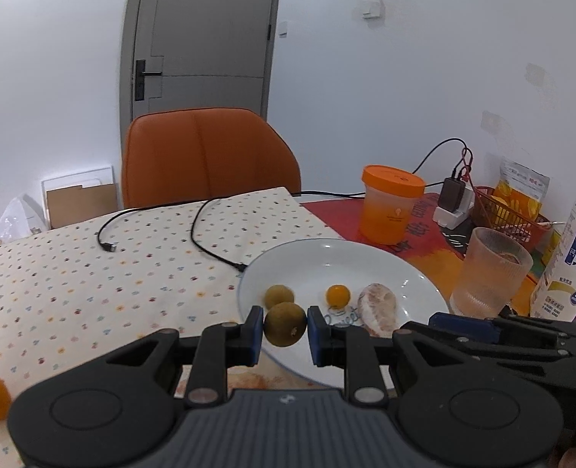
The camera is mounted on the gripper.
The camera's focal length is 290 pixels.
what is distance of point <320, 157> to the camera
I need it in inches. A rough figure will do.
52 in.

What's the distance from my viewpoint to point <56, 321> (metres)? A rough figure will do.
0.21 m.

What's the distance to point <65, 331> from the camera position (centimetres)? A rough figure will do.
21 cm.

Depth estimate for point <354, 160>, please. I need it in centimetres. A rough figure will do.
111 cm.

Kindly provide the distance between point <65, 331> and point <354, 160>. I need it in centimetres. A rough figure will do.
111 cm.

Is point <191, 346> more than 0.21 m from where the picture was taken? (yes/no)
No.

